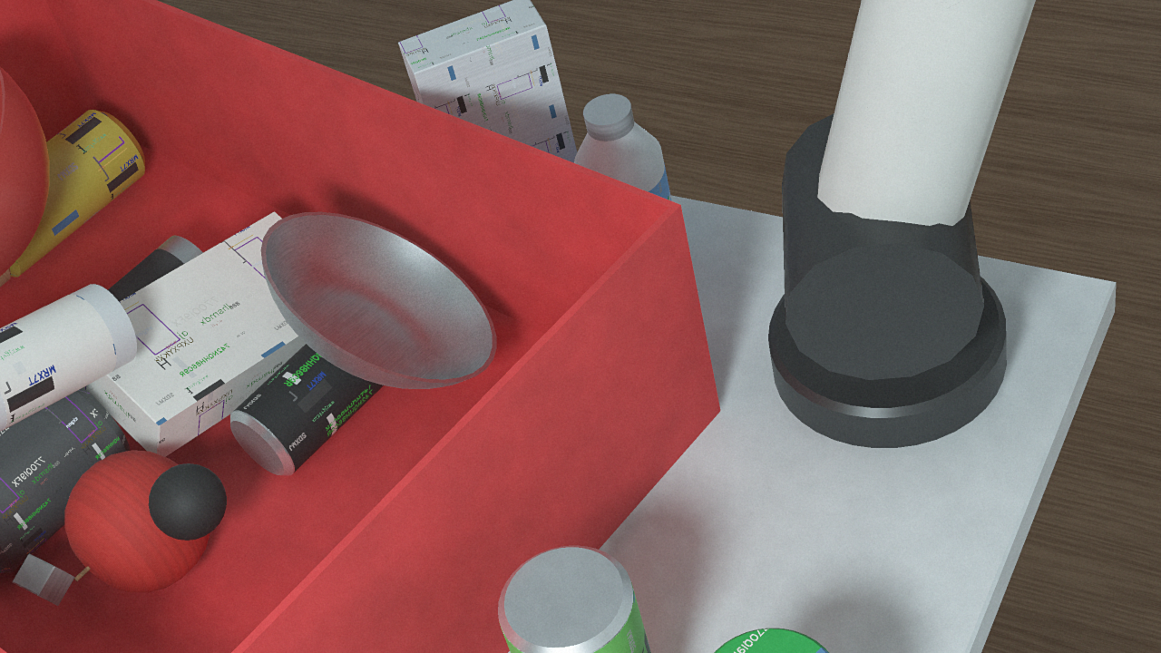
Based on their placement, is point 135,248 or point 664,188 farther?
point 135,248

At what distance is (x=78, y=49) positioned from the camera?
1.300 metres

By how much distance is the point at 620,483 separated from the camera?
3.235 feet

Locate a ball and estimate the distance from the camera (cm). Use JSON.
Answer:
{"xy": [187, 501], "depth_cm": 94.6}

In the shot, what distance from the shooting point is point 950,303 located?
0.929m

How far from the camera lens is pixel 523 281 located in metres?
1.091

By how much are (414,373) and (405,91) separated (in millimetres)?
1849

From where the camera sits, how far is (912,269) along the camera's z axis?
0.913 metres

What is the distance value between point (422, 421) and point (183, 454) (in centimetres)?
15.7

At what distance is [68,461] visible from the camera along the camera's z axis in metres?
1.037

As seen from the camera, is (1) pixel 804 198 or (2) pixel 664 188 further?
(2) pixel 664 188

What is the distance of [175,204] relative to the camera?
50.60 inches

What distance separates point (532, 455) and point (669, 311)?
121 millimetres

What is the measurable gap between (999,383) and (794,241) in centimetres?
16.2

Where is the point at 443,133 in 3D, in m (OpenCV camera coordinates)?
(-0.082, -0.115, 1.033)

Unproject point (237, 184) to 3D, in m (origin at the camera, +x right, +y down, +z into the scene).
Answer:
(-0.254, -0.105, 1.277)

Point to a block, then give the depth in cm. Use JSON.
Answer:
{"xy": [43, 579], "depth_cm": 97.5}

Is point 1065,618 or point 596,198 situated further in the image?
point 1065,618

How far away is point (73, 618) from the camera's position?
1.026 metres
